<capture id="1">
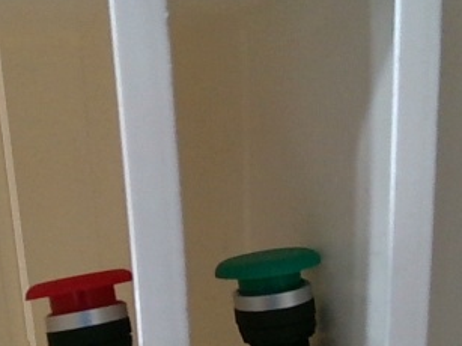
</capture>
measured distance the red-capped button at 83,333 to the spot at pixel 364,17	5.2 inches
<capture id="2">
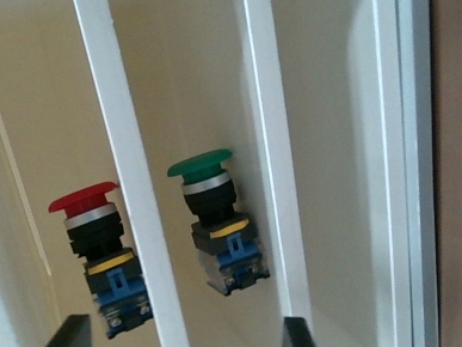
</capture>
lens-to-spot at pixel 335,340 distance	12.5 inches
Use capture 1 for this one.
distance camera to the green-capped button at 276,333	7.9 inches
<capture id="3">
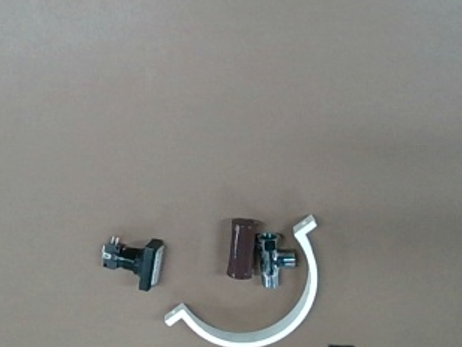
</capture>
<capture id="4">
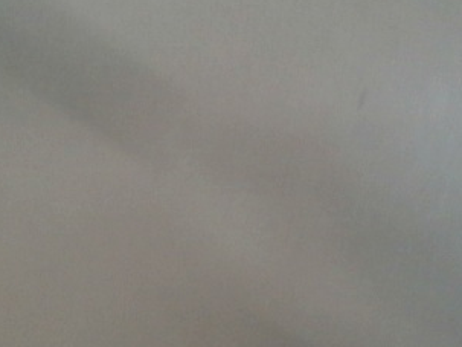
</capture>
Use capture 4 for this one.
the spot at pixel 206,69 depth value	11.6 inches
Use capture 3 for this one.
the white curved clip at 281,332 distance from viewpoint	25.3 inches
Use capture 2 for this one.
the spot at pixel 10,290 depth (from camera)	6.9 inches
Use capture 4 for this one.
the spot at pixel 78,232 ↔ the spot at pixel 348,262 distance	5.8 inches
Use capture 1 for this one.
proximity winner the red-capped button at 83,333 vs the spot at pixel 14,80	the red-capped button at 83,333
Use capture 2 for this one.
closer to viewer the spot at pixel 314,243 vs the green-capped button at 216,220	the green-capped button at 216,220
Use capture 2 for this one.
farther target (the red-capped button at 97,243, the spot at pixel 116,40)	the red-capped button at 97,243
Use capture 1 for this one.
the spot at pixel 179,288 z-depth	5.2 inches
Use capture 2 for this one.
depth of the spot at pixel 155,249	7.3 inches
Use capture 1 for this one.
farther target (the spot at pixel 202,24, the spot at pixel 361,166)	the spot at pixel 202,24
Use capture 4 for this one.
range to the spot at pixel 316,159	12.0 inches
